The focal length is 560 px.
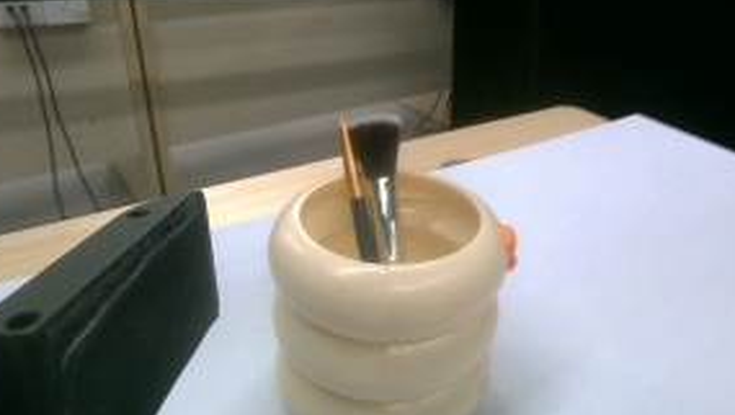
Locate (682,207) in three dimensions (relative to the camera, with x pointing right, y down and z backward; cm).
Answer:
(26.2, 0.1, -44.2)

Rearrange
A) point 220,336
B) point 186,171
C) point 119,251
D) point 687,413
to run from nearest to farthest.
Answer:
point 119,251
point 687,413
point 220,336
point 186,171

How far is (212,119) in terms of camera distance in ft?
5.101

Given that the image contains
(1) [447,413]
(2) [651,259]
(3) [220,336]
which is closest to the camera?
(1) [447,413]

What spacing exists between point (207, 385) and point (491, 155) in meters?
0.332

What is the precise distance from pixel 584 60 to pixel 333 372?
134.3cm

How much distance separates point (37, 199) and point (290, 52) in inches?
28.34

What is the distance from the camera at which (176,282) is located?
0.277 ft

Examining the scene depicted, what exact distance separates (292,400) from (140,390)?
19.0 centimetres

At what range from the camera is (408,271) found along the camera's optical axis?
0.678ft

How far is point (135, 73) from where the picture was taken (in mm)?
1374

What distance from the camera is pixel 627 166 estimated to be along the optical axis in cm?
50.7

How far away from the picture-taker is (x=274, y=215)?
1.386 feet

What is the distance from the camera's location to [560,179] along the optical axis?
482 mm

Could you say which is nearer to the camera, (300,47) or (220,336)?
(220,336)

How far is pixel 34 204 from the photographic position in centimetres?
140.7

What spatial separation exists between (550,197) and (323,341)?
0.952 ft

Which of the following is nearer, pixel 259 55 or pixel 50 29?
pixel 50 29

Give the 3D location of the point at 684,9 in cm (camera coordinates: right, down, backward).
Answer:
(65.5, -41.0, -107.0)

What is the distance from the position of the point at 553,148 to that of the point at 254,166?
136.2cm

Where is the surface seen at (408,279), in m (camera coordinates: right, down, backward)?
(0.016, 0.026, -0.206)

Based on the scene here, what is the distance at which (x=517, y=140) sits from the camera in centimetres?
60.4

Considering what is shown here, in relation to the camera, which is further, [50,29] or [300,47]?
[300,47]
